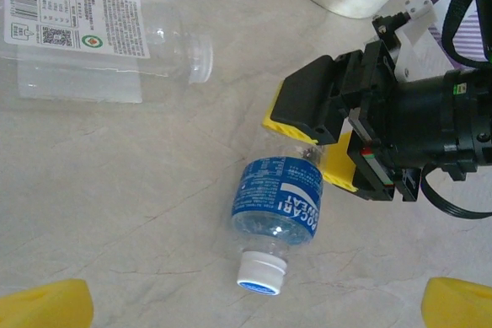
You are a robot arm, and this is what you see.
- Range to the blue-labelled bottle? Give it in cm.
- The z-distance from the camera to the blue-labelled bottle is 21.7 cm.
- Question for the scene: gripper goes 10 cm ahead in its facing direction — is the white label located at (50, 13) still beyond it? Return a boolean.
- true
- How much approach distance remains between the fingertips and the white cap located at (261, 275)? Give it in cm.
- Only counting the approach direction, the white cap located at (261, 275) is forward of the fingertip plane by 9.7 cm.
- Gripper aimed at the blue-labelled bottle, within 2 cm? Return a boolean.
- false
- In which lateral direction, left or right, does the white label sit relative to the gripper?
- Measured against the claw, the white label lies left.
- In the wrist camera image, does the gripper need to move up or down to point straight at the white label?
- For the jaws to point directly at the white label, the camera frame direction is up.
- L/R offset to the white cap located at (261, 275) from the tips? Give it in cm.
- Lining my fingers up with the white cap located at (261, 275) takes a sideways move of 0.5 cm right.
